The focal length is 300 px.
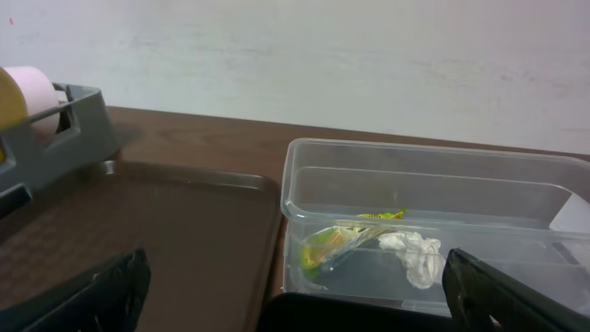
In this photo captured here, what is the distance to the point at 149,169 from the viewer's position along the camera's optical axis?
448 mm

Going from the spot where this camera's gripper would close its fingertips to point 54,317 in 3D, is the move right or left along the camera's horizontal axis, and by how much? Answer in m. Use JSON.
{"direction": "left", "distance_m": 0.051}

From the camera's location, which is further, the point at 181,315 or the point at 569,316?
the point at 181,315

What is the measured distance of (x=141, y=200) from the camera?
1.282ft

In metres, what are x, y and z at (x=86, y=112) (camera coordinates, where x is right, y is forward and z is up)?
(-0.310, 0.446, 0.078)

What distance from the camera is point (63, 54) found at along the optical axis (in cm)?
64.3

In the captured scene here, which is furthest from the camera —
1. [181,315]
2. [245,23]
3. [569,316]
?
[245,23]

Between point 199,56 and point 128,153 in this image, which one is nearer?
point 128,153

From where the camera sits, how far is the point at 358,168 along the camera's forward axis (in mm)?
335

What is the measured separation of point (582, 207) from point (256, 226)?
0.352m

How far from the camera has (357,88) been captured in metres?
0.577

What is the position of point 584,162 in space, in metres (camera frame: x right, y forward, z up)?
(0.304, 0.309, 0.002)

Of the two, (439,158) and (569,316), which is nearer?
(569,316)

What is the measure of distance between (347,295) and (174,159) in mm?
351

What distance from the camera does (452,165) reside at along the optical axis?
32.8cm

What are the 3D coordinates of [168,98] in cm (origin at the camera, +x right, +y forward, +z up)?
(-27.1, 65.2, 14.6)

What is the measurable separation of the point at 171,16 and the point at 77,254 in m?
0.459

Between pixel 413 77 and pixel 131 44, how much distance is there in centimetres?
56.3

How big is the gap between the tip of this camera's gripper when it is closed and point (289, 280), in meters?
0.204

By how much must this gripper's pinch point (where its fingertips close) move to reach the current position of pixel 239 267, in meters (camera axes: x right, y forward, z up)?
(-0.053, 0.206, -0.069)

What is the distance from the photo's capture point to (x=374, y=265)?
0.282 metres

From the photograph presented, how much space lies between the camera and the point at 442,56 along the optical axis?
20.73 inches

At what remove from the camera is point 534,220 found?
14.06 inches

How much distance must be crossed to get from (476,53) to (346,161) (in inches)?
14.61

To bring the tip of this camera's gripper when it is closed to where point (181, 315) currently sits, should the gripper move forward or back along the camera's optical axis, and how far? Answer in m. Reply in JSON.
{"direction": "forward", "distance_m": 0.160}

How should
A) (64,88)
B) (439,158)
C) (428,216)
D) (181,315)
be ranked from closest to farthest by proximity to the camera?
1. (181,315)
2. (439,158)
3. (428,216)
4. (64,88)

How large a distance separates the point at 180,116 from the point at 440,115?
0.535 meters
